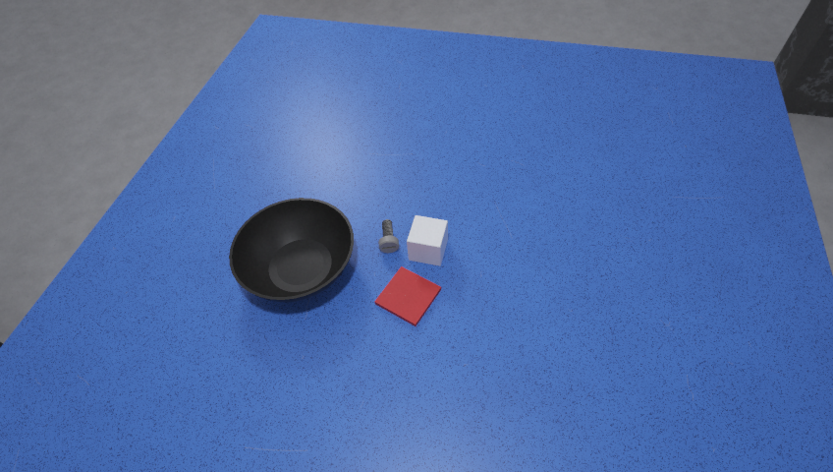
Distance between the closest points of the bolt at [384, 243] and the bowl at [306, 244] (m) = 0.03 m
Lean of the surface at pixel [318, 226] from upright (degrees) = 43 deg
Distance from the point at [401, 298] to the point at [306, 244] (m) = 0.13 m
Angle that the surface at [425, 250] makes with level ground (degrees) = 89 deg
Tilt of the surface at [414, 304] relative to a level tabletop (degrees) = 0 deg
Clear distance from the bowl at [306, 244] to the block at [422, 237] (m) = 0.06 m
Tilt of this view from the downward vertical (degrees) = 37 deg
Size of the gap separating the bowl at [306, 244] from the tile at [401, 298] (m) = 0.04 m
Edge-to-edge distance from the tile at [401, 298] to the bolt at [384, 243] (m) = 0.02 m
